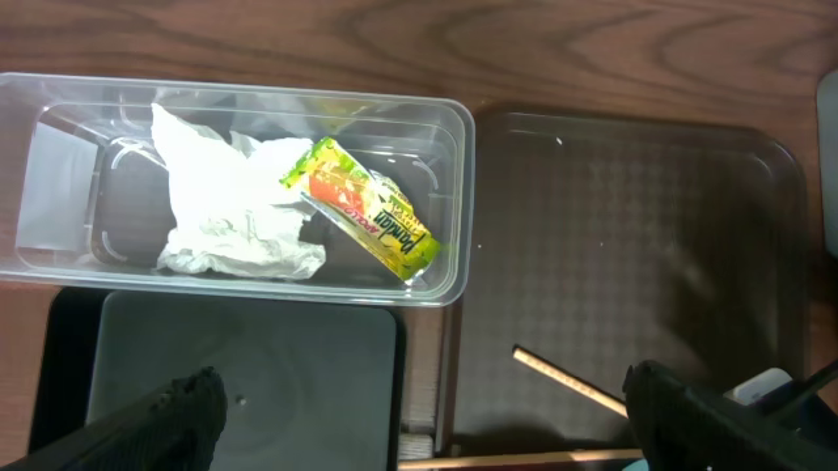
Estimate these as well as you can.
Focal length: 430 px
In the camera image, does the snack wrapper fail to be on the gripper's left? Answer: no
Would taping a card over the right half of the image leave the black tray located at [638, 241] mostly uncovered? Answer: no
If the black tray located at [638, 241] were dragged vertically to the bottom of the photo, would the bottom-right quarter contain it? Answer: yes
